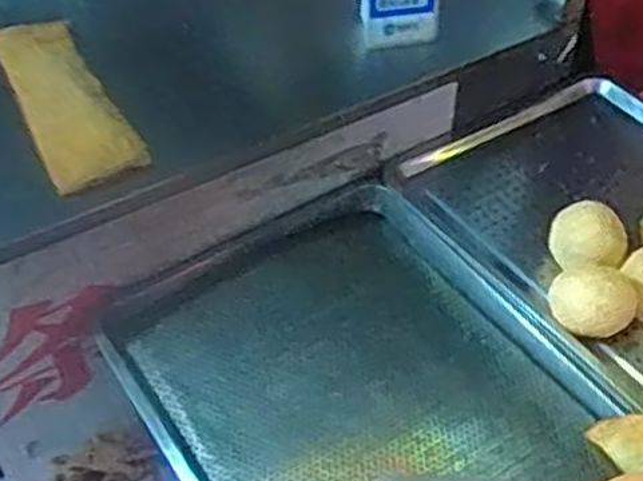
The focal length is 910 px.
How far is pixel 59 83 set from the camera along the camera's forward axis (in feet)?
3.36

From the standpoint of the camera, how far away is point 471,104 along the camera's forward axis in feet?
3.98

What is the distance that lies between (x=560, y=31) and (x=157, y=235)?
0.62 m

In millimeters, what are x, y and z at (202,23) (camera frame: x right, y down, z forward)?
(-174, -318, 1337)

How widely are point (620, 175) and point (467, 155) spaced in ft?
0.67

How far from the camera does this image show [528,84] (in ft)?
4.08

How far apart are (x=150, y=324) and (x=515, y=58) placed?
59.7 centimetres

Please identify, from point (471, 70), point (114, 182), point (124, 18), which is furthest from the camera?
point (124, 18)

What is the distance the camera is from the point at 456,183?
1.18 metres

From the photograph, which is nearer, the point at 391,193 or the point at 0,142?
the point at 0,142

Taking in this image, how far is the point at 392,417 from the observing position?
93.9 cm

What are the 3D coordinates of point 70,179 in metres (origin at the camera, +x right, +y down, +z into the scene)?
(-0.257, -0.062, 0.940)

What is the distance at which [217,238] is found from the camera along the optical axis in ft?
3.53

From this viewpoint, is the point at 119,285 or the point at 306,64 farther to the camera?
the point at 306,64

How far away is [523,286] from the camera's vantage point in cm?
102.5

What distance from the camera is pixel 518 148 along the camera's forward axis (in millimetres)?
1208

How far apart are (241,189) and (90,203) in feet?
0.59

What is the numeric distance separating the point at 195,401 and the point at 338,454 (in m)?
0.16

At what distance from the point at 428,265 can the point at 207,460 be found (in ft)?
1.10

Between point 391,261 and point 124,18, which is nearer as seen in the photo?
point 391,261

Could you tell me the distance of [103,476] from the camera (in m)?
1.23

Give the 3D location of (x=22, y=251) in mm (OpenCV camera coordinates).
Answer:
(-293, 11, 901)

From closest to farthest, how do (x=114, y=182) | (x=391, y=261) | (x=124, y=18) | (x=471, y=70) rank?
1. (x=114, y=182)
2. (x=391, y=261)
3. (x=471, y=70)
4. (x=124, y=18)
